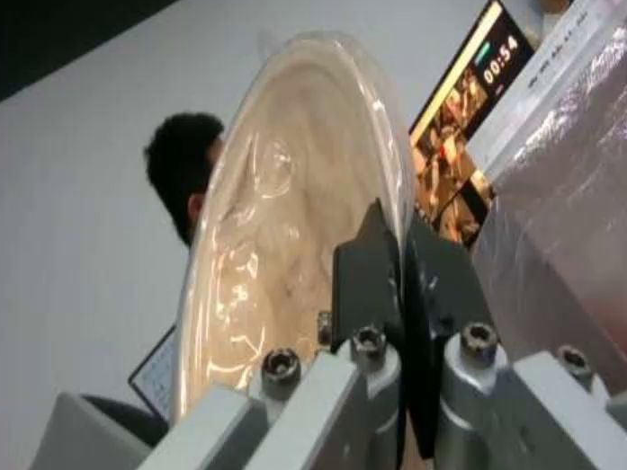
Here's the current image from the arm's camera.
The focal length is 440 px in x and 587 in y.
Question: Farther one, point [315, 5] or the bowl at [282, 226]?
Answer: point [315, 5]

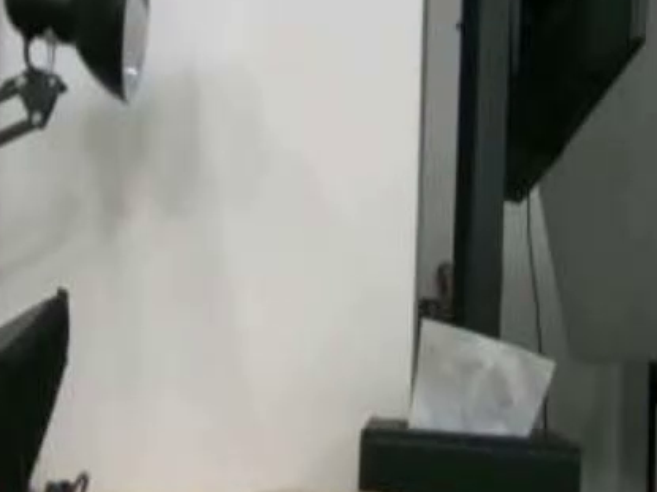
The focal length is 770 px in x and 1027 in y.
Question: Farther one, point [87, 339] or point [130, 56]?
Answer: point [87, 339]

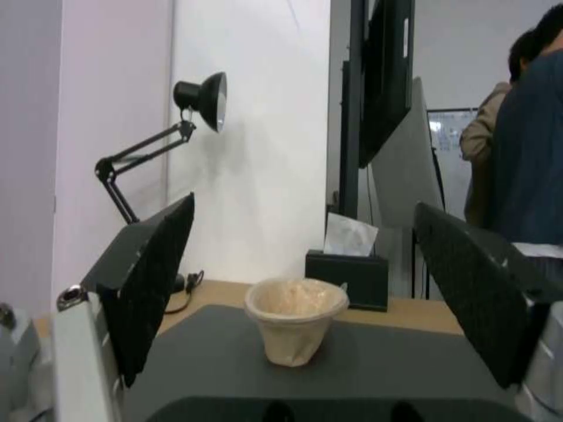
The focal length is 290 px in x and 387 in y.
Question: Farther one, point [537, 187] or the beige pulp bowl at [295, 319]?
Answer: point [537, 187]

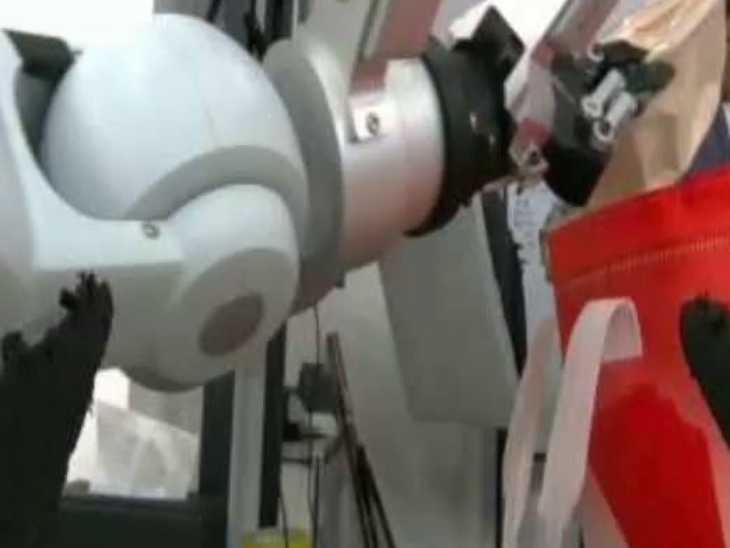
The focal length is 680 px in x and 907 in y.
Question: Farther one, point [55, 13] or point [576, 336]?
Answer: point [55, 13]

